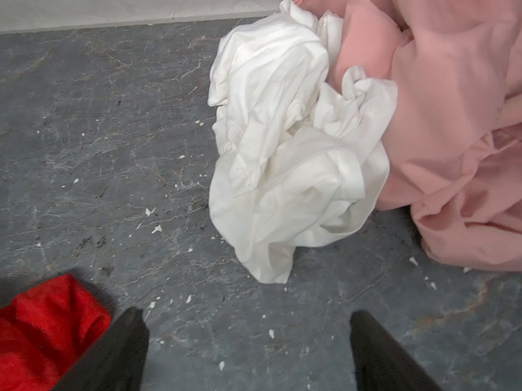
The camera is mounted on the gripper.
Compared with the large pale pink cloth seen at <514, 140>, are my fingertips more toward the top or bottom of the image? bottom
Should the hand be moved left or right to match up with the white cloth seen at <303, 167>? right
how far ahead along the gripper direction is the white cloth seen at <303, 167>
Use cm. 15.2 centimetres
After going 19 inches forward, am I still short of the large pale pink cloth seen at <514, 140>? no
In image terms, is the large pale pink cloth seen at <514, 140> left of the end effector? no
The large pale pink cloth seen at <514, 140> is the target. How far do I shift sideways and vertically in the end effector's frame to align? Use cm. 27.0 centimetres right and 2.8 centimetres down
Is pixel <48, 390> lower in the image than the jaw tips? yes
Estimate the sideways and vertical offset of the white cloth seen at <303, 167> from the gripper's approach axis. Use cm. 4.9 centimetres right and 3.0 centimetres down
